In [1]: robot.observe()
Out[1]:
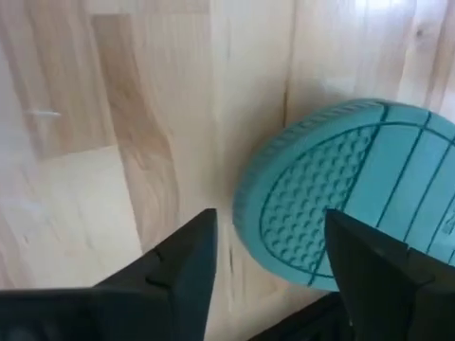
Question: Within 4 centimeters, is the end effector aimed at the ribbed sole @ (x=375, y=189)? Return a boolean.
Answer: False

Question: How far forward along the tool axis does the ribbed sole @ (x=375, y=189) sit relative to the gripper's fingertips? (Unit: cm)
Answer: About 4.9 centimeters.

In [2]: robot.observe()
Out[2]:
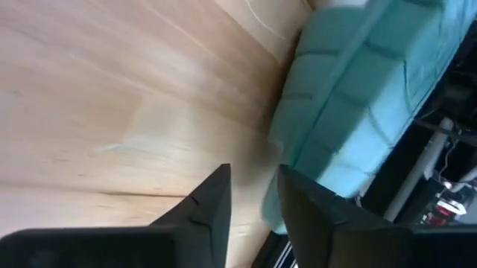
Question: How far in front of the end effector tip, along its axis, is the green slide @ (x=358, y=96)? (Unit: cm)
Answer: About 0.7 centimeters.

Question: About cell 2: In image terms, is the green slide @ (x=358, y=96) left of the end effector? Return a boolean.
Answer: False

